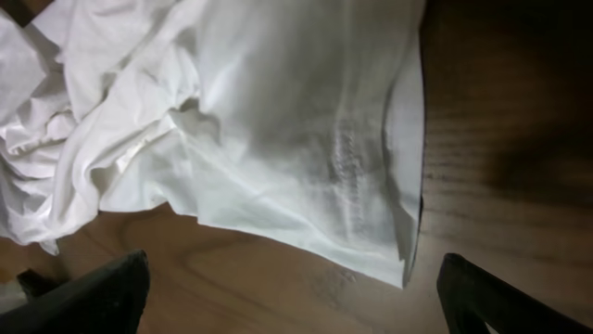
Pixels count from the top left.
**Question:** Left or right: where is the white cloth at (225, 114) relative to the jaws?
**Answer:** Left

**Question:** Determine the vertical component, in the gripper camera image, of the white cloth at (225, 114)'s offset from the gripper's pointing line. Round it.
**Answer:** 4 cm up

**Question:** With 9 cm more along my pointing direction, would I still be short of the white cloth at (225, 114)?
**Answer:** Nope

